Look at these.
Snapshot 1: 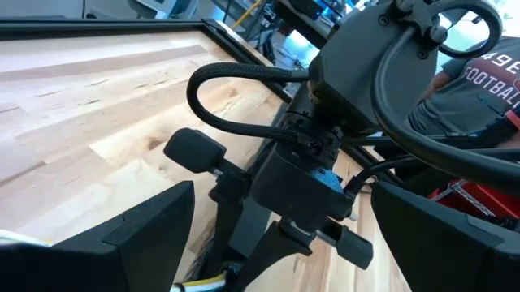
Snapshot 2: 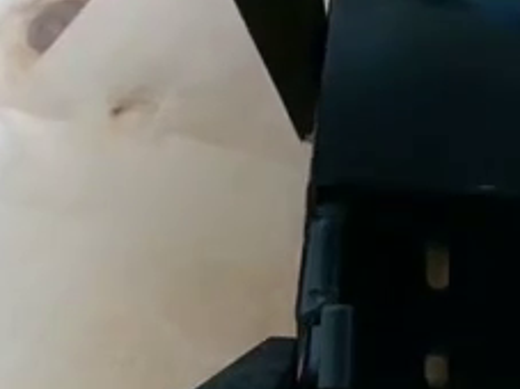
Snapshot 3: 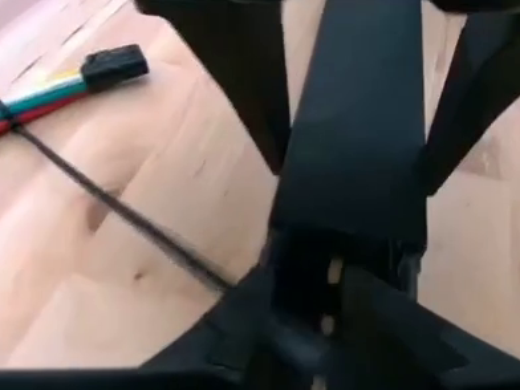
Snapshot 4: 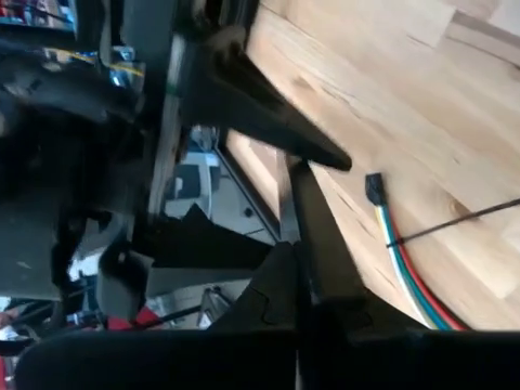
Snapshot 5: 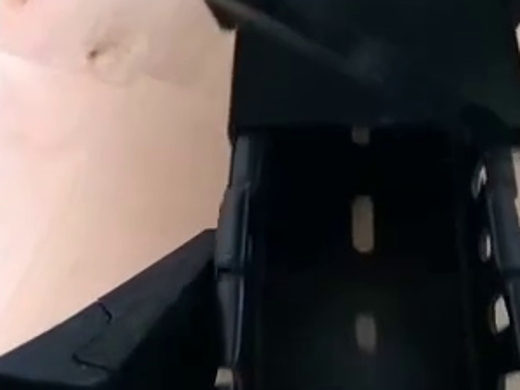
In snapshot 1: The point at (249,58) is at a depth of 74 cm.
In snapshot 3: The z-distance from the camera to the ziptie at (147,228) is 19 cm.
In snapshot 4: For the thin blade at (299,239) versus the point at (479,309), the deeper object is the point at (479,309).
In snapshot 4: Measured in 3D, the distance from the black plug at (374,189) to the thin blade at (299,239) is 31 cm.
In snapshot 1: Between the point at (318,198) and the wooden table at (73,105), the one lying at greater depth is the wooden table at (73,105).
